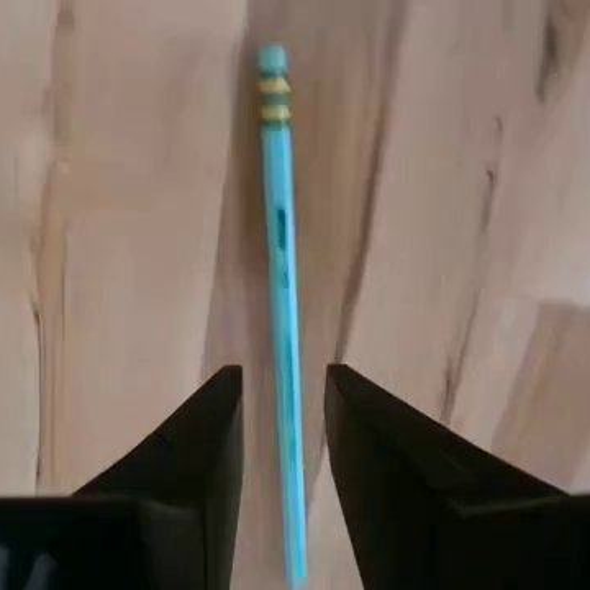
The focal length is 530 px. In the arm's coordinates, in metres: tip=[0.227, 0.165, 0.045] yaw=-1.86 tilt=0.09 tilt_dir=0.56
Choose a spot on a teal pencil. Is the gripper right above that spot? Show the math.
Teal pencil: at (277, 261)
Spot straight below the gripper: (287, 304)
Error right in the image ≈ -0.004 m
Error up in the image ≈ 0.013 m
Image right, in the arm's axes = (cos(yaw), sin(yaw)) = (cos(-1.86), sin(-1.86)) = (-0.285, -0.958)
Image up, in the arm's axes = (-sin(yaw), cos(yaw)) = (0.958, -0.285)
Move = error right · image right + error up · image up = -0.004 · (-0.285, -0.958) + 0.013 · (0.958, -0.285) = (0.014, 0.000) m
New position = tip + move = (0.227, 0.165) + (0.014, 0.000) = (0.241, 0.165) m
Length of the move = √(0.014² + 0.000²) = 0.014 m
Lined up (within 0.02 m)? 0.014 < 0.02, so yes
